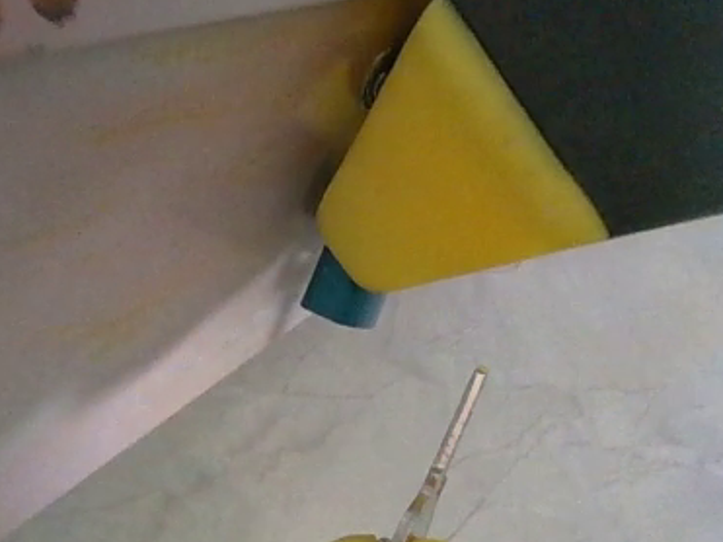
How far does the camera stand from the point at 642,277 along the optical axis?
37.7 centimetres

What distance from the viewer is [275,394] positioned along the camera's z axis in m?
0.224

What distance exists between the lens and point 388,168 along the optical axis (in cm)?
10.0

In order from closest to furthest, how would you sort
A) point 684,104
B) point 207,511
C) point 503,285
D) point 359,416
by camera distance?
1. point 684,104
2. point 207,511
3. point 359,416
4. point 503,285

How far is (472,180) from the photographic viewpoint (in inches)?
3.66

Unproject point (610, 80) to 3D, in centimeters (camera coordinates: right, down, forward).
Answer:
(2.7, -2.0, 8.1)

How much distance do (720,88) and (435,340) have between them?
0.201 m

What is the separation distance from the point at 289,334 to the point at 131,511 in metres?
0.074

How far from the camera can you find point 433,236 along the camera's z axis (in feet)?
0.327

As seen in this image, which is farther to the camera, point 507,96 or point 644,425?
point 644,425

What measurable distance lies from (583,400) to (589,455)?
2.4cm

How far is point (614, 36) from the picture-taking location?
7.9 cm

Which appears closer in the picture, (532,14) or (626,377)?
(532,14)

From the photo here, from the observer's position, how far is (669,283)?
389 millimetres

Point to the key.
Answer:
(441, 455)

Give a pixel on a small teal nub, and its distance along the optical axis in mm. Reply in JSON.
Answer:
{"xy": [347, 293], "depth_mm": 118}

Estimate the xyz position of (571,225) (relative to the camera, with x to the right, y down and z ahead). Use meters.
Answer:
(0.025, -0.005, 0.089)

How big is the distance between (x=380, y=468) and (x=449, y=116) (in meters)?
0.158

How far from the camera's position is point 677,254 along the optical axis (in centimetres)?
41.0
